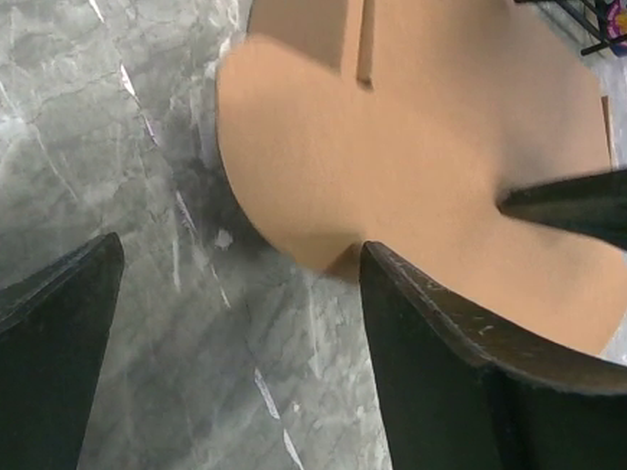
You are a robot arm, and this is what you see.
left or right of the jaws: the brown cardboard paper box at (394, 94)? right
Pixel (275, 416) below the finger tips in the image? yes
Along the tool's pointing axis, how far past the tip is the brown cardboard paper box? approximately 41 mm
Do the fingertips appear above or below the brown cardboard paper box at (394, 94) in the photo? below
